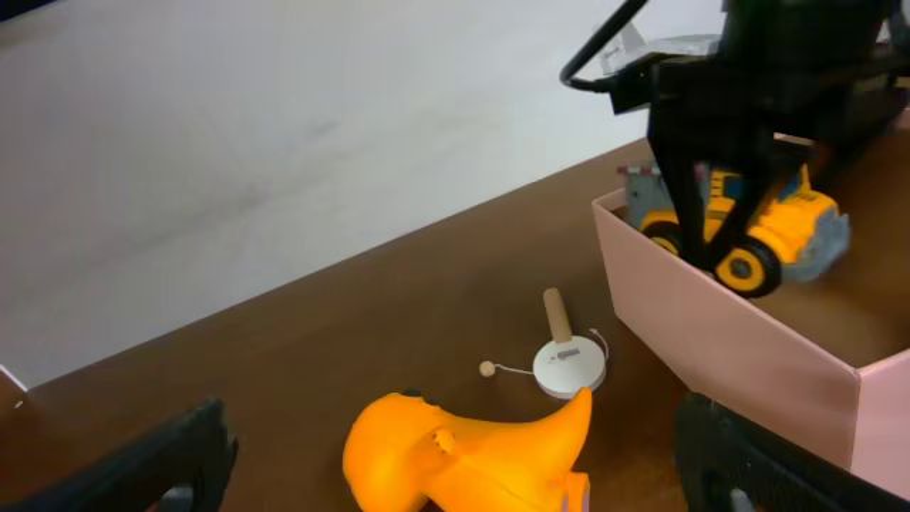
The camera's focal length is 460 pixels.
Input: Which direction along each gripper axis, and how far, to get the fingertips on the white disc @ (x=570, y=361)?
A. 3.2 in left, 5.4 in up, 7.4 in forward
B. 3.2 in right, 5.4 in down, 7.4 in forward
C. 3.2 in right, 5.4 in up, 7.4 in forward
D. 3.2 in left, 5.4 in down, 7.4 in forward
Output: B. 3.2 in right, 5.4 in down, 7.4 in forward
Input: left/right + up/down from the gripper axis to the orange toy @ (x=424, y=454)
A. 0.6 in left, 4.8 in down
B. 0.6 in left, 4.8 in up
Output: A. 0.6 in left, 4.8 in down
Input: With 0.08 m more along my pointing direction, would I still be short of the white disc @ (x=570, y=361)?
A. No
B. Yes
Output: B. Yes
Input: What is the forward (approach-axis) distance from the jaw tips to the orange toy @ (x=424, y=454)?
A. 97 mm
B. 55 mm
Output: A. 97 mm
